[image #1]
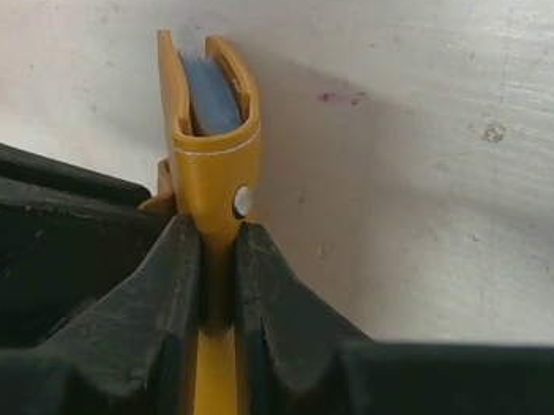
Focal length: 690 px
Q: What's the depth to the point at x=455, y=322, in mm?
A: 181 mm
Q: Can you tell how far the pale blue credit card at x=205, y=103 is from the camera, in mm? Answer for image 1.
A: 146 mm
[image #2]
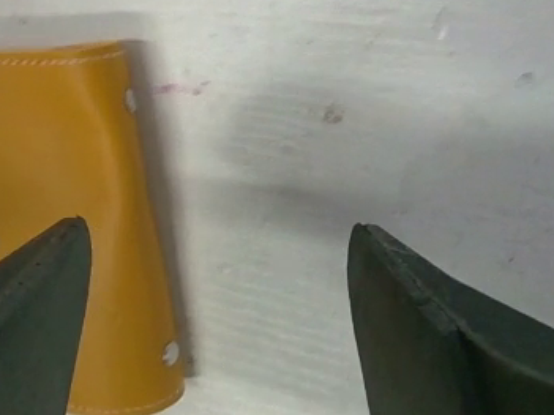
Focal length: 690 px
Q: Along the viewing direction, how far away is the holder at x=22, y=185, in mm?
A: 177 mm
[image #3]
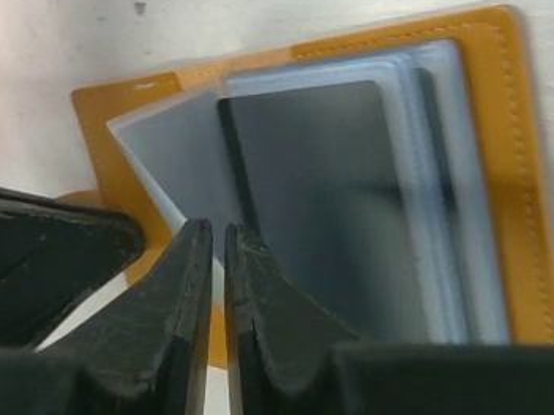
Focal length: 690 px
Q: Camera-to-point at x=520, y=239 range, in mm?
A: 164 mm
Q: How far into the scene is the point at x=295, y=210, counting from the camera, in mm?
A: 191 mm
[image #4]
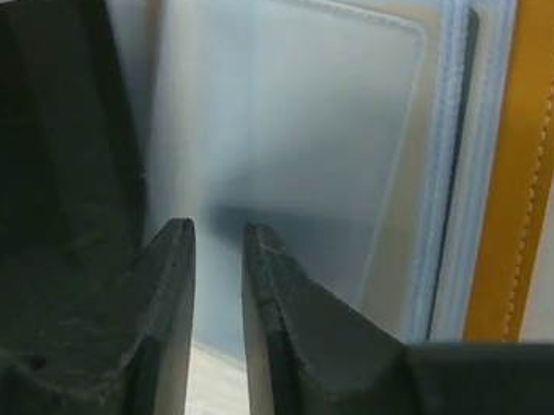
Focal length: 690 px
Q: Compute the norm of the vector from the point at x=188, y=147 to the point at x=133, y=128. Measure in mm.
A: 14 mm
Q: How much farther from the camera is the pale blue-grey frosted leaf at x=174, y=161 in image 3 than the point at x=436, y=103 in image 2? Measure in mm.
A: 28 mm
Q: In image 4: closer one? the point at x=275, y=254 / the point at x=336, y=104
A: the point at x=275, y=254
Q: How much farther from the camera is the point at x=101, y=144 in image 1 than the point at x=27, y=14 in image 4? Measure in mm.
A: 118 mm
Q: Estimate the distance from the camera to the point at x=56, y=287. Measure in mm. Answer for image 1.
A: 162 mm
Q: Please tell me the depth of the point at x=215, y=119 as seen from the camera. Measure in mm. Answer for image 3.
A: 193 mm
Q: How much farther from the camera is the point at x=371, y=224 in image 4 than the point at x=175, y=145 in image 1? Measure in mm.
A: 21 mm
